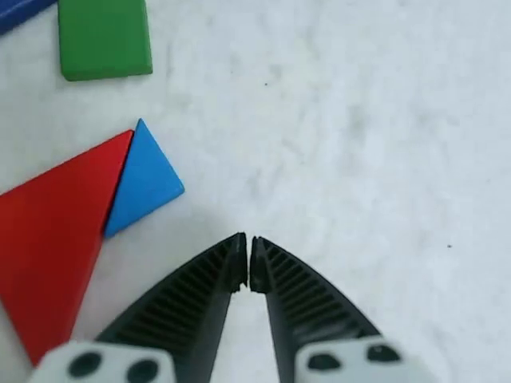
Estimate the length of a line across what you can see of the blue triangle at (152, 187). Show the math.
Physical size ≈ 3.0 cm
Opposite edges: (121, 178), (179, 195)
Apparent size = √((179 - 121)² + (195 - 178)²) = 60 px
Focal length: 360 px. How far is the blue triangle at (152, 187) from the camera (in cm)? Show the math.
Distance from the camera = focal length × physical size / apparent size = 360 × 3.0 / 60 = 18.0 cm
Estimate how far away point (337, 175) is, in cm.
21.9
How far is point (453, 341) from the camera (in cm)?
20.9
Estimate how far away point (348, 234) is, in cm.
21.3
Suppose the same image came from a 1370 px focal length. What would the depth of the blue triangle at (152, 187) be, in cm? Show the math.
Distance from the camera = focal length × physical size / apparent size = 1370 × 3.0 / 60 = 68.5 cm
